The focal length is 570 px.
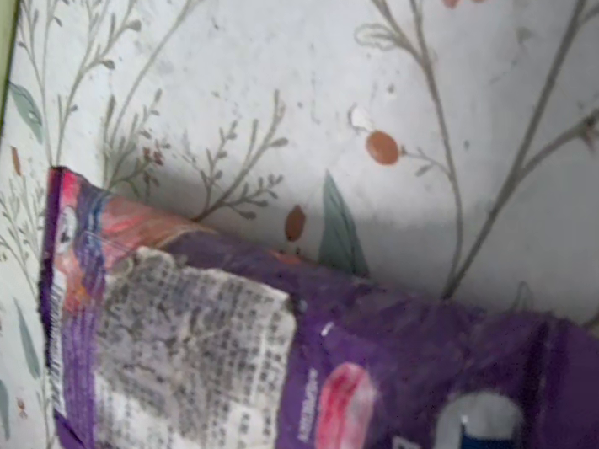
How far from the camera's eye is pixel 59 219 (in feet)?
0.58

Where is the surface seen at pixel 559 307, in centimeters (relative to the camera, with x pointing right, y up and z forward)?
(4.1, -1.2, 8.3)

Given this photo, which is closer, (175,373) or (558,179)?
(558,179)

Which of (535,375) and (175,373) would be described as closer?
(535,375)

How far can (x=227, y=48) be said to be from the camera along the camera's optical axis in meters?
0.14

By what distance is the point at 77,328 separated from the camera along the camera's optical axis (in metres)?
0.16

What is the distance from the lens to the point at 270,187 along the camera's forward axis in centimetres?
13.7

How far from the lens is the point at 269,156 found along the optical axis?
136 millimetres

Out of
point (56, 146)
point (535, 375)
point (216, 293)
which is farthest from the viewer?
point (56, 146)

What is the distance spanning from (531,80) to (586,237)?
0.02 m

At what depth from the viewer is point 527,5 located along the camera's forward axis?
82mm

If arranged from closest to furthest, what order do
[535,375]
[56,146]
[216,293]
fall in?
[535,375], [216,293], [56,146]

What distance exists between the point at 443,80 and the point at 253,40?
0.05 metres

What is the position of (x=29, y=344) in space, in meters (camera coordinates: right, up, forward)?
(-0.105, -0.048, 0.279)

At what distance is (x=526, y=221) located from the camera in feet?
0.28

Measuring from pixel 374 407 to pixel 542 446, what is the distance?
25mm

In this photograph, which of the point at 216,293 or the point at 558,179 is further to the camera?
the point at 216,293

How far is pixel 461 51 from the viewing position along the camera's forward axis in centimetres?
9.2

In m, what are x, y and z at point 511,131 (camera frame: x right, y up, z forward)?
(0.034, 0.014, 0.086)

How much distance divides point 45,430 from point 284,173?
205 millimetres

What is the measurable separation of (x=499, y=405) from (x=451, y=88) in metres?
0.05

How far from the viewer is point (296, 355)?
95 millimetres

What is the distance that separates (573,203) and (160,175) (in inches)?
4.91
